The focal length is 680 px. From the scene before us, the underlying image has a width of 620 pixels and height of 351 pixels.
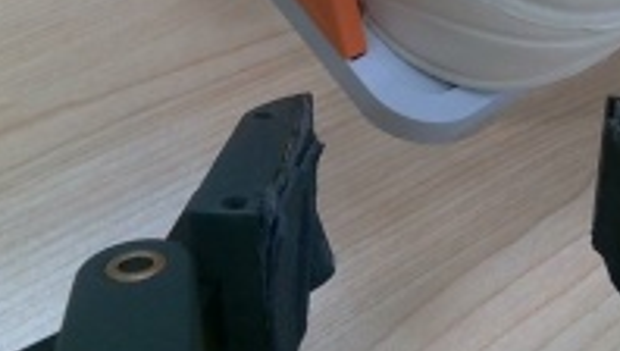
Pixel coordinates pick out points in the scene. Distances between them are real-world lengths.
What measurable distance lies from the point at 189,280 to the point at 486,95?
0.130 metres

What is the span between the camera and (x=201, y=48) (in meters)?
0.195

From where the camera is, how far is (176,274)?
0.074 m

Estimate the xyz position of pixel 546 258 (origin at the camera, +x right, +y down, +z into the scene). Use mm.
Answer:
(64, 22, 178)

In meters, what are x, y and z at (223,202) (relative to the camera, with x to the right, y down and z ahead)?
(-0.010, 0.003, 0.081)

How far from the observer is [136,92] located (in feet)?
0.616

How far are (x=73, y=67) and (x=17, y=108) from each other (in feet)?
0.057

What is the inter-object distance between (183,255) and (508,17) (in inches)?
4.18

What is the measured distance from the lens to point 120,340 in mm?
65

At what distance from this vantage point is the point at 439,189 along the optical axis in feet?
0.603

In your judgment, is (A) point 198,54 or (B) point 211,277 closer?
(B) point 211,277

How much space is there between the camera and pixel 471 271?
176 mm

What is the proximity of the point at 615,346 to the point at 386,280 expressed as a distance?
62mm

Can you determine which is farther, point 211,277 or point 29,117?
point 29,117

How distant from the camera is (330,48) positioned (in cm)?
18.8

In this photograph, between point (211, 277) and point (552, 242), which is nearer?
point (211, 277)

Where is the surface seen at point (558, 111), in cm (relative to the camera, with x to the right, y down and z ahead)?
(7.5, -1.9, 19.7)

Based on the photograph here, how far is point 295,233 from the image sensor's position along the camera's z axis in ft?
0.306

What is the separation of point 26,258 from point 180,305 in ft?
0.369

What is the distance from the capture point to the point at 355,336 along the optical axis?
167mm

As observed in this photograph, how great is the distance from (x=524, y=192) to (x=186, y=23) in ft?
0.352
